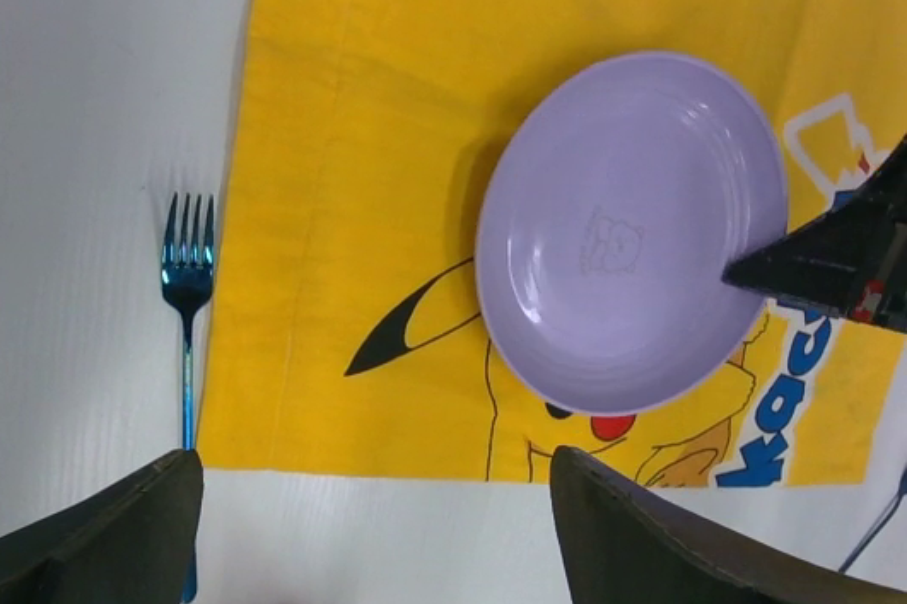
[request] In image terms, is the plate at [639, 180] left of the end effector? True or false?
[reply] false
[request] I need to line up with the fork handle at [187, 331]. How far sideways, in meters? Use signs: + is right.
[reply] -0.091
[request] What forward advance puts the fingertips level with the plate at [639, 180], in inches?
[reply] 10.5
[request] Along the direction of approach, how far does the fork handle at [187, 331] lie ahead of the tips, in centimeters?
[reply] 14.2
